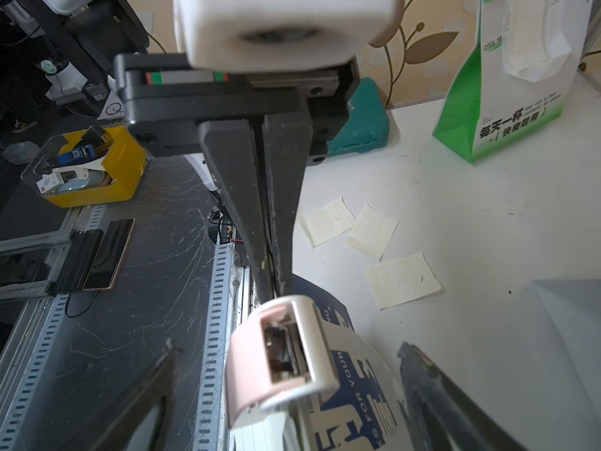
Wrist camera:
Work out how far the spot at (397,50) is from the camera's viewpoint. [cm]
59.0 cm
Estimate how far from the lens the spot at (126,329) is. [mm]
485 mm
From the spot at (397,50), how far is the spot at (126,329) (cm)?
81.1 cm
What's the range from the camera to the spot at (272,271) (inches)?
5.3 in
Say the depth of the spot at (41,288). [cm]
54.7 cm
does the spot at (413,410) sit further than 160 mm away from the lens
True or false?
false
